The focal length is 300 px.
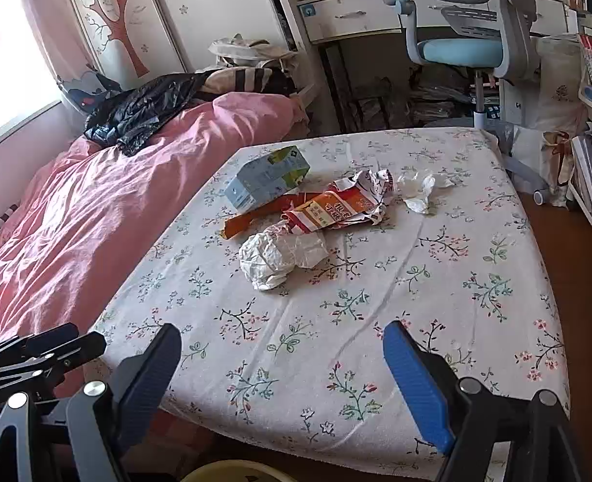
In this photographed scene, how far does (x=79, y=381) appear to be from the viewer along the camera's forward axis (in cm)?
28.8

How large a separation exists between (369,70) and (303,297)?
1721 millimetres

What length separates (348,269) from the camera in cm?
28.9

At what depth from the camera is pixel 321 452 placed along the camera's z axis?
18.3 cm

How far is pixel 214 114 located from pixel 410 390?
2.741 feet

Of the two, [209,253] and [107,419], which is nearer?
[107,419]

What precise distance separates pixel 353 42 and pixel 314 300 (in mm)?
1744

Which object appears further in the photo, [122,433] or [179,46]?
[179,46]

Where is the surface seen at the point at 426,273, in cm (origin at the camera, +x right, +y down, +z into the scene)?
(11.9, 2.8, 25.4)

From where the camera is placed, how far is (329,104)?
4.425ft

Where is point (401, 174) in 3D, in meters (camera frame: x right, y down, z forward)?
(0.148, -0.093, 0.394)

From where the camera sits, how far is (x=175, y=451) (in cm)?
40.6

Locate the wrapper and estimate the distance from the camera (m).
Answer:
(333, 210), 0.340 m

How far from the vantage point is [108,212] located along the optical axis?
0.45 m

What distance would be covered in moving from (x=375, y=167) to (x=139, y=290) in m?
0.37

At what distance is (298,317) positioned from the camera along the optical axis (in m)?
0.26

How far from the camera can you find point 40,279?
1.183 feet

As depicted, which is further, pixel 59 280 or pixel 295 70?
pixel 295 70
